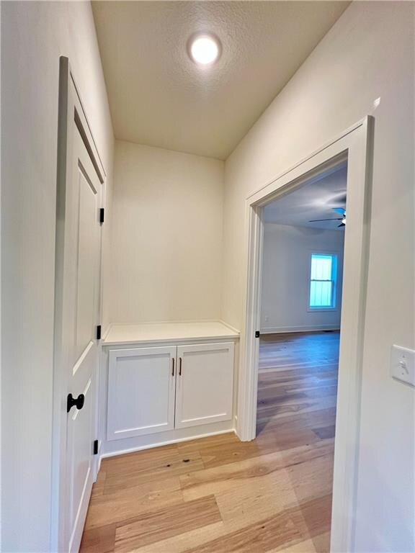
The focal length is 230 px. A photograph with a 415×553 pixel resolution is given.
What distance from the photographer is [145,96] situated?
166cm

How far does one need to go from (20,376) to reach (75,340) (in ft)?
1.62

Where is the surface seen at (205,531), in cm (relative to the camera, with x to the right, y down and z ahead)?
(-1, 141, 128)

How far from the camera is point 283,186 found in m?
1.51

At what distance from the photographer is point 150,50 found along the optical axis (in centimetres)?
131

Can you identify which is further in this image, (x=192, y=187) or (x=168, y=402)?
(x=192, y=187)

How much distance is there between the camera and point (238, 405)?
2102mm

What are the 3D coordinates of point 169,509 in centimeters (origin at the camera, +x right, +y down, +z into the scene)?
(-23, 140, 140)

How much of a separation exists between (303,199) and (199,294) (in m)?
2.54

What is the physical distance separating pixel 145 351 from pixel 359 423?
1433 millimetres

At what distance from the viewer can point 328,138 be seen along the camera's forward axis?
3.74 feet

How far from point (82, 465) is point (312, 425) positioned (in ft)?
6.64

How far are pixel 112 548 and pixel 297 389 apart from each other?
2.41 m

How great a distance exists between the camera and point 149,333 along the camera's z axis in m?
2.04

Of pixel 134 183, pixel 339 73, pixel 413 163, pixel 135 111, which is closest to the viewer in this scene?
pixel 413 163

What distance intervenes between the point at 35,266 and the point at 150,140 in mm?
2046

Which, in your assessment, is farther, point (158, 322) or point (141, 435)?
point (158, 322)

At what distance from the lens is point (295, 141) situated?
140 cm

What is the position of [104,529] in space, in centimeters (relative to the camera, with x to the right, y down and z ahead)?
(-56, 139, 128)

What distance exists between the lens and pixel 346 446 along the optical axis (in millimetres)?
998

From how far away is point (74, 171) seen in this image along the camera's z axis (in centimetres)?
89

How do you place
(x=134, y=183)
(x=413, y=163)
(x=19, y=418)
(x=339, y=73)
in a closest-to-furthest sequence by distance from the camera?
(x=19, y=418), (x=413, y=163), (x=339, y=73), (x=134, y=183)

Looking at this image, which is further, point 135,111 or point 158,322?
point 158,322
